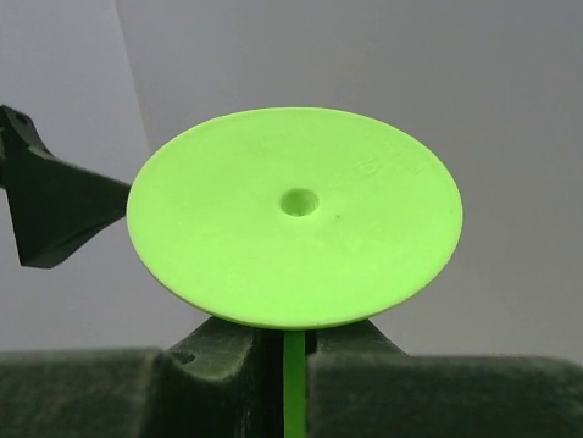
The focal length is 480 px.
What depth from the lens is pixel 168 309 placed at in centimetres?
106.4

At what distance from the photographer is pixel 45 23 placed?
0.780 meters

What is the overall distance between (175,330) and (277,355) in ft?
3.399

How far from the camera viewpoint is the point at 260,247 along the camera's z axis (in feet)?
0.316

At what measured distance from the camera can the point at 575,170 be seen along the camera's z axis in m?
0.524

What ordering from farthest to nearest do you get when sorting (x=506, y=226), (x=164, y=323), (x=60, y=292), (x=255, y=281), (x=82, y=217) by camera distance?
(x=164, y=323) → (x=60, y=292) → (x=506, y=226) → (x=82, y=217) → (x=255, y=281)

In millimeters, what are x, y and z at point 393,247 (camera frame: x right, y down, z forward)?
(20, 6, 94)

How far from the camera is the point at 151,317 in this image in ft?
3.380

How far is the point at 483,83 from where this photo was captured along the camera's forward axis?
21.28 inches

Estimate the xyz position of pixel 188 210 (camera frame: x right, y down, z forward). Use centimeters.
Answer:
(-2.2, -0.2, 10.5)

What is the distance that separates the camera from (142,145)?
0.950 meters

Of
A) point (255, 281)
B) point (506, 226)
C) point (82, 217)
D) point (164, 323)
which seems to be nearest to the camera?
point (255, 281)

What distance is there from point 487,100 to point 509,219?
0.155 m

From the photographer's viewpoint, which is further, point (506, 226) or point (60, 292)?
point (60, 292)

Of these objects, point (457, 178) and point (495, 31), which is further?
point (457, 178)

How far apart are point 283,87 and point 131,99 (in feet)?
1.184

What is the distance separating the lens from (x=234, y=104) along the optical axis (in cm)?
77.8

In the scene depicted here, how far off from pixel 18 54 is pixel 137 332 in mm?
560

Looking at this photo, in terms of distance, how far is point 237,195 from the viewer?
0.106 meters

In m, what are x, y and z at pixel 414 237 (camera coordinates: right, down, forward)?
(0.025, 0.004, 0.096)

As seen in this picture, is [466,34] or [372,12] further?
[372,12]

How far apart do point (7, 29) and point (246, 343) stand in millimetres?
843

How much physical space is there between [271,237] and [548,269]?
0.598 m
